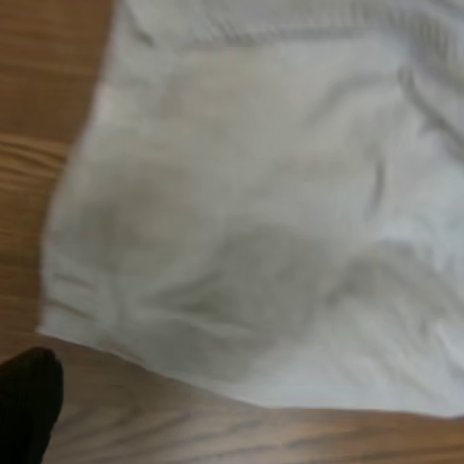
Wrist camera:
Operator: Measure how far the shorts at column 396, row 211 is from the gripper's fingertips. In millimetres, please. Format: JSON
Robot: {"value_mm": 225}
